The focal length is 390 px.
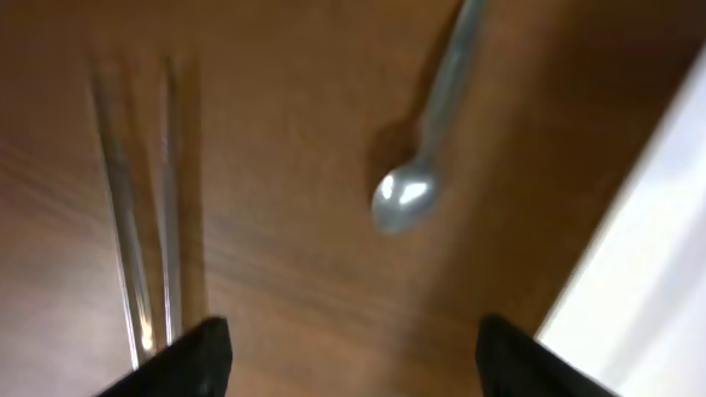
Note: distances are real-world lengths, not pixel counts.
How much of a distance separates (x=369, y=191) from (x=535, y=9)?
11.4 cm

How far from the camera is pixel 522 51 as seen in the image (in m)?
0.177

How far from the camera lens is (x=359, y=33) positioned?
7.30 inches

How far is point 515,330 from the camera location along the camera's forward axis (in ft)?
0.265

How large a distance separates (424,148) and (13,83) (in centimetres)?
22.8

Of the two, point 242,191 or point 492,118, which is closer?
point 492,118

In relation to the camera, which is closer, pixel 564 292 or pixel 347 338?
pixel 564 292

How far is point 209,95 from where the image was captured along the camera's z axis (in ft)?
0.665

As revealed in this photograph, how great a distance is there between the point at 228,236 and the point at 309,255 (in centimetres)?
4.7

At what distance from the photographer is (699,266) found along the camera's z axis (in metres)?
0.186

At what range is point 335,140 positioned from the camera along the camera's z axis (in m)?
0.199

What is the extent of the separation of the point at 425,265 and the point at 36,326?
0.256m

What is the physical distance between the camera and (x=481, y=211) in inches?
7.79

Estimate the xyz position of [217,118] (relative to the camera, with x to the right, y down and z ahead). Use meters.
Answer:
(-0.071, -0.042, 0.205)

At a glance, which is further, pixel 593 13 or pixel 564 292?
pixel 564 292

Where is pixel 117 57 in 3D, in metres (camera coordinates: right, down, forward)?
(-0.123, -0.074, 0.204)

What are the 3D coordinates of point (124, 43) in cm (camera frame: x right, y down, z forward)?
(-11.8, -8.0, 20.2)

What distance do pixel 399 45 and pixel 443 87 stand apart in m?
0.029

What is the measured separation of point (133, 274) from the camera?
236mm

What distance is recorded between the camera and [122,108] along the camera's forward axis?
8.31 inches

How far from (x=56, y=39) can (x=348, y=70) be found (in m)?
0.158
